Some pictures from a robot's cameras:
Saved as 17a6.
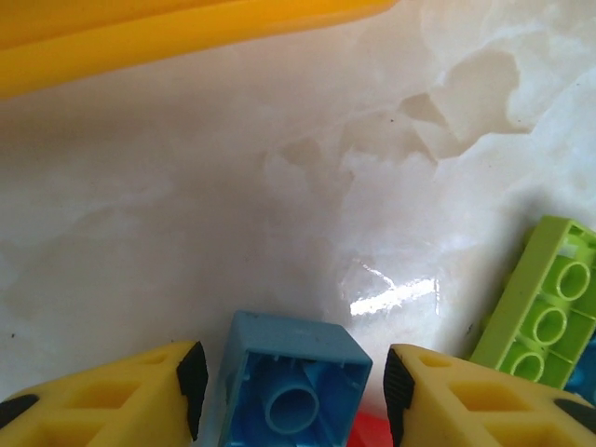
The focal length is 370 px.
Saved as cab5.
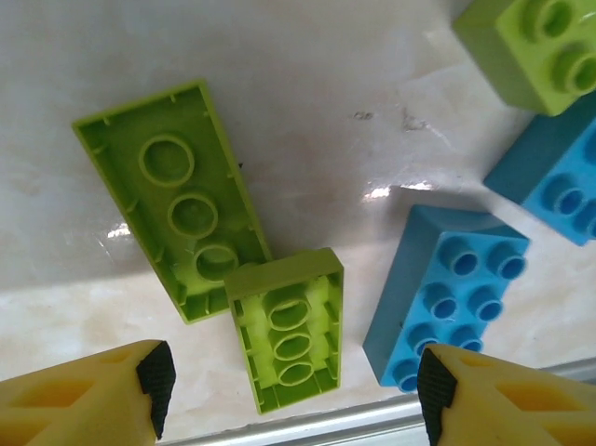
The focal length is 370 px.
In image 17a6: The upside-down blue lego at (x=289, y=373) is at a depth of 84 mm.
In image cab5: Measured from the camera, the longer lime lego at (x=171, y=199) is 98 mm away.
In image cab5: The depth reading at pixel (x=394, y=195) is 118 mm.
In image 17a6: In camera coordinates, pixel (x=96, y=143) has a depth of 84 mm.
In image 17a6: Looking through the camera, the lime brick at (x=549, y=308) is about 113 mm away.
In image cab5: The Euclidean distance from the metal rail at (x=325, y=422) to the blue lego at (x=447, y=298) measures 90 mm.
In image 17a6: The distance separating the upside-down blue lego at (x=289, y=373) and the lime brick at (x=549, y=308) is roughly 86 mm.
